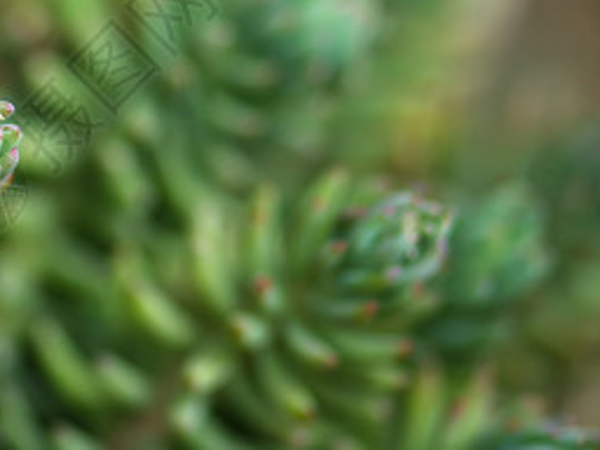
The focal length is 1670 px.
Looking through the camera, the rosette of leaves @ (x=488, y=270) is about 19.4cm away.
